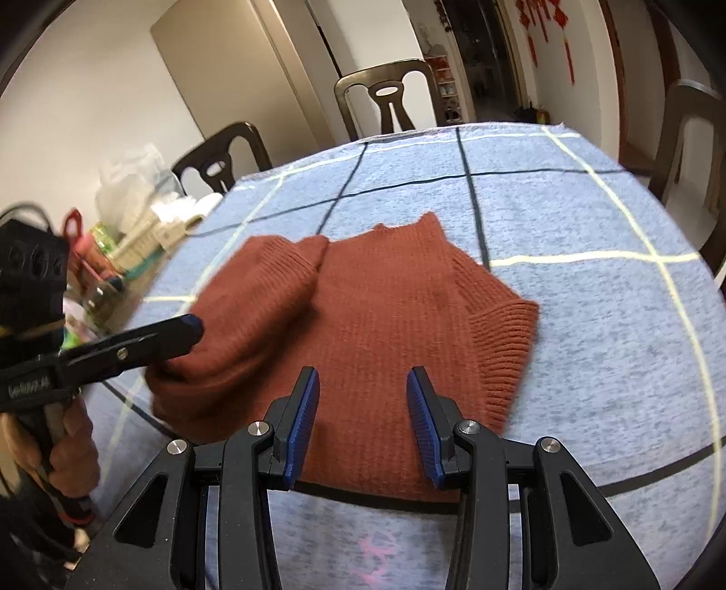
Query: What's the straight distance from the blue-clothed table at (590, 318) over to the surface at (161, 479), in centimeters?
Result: 21.1
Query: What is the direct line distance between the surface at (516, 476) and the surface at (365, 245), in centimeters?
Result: 19.7
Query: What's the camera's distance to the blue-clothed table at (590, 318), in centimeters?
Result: 12.6
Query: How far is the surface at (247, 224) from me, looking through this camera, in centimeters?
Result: 39.3
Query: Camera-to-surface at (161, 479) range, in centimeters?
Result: 5.0
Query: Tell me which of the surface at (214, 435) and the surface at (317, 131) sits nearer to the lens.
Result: surface at (214, 435)
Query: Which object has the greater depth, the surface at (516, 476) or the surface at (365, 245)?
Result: surface at (365, 245)
